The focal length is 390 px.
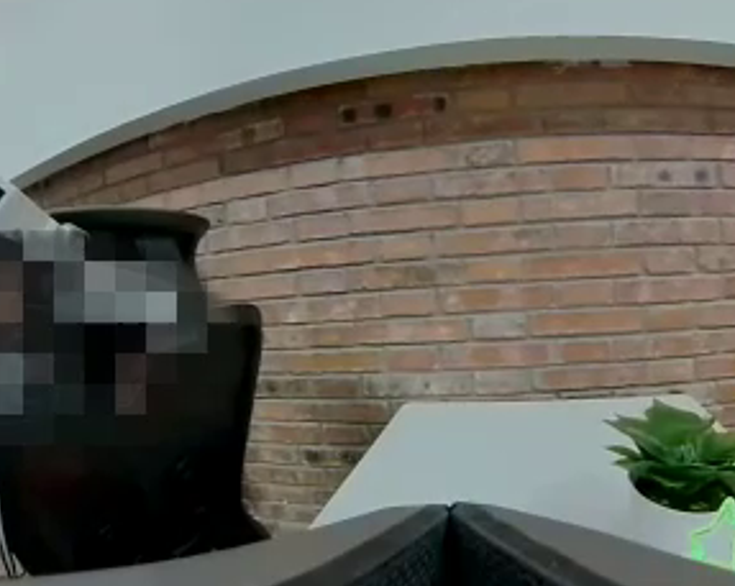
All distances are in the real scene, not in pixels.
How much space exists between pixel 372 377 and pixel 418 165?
0.470 m

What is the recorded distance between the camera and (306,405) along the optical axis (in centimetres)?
91.7

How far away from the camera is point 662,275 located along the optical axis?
0.651 metres

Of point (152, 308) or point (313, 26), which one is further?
point (313, 26)

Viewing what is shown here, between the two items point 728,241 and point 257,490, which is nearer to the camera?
point 728,241

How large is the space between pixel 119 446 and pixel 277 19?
79.4 centimetres

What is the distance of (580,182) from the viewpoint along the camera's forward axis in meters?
0.692

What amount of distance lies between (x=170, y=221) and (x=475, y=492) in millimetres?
556

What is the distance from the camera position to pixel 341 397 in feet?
2.906

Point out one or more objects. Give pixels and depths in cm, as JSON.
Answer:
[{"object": "brick wall", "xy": [523, 267], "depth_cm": 74.1}]

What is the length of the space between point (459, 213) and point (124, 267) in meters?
0.591

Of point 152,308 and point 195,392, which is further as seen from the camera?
point 195,392

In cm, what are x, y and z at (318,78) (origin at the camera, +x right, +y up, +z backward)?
(-10.9, 42.9, -74.4)

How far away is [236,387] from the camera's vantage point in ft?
2.267

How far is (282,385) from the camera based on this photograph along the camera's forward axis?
93.0 centimetres

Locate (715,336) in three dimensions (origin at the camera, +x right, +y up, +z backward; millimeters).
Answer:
(736, -84, -618)

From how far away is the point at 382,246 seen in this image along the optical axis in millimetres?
826

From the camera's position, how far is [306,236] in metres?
0.877
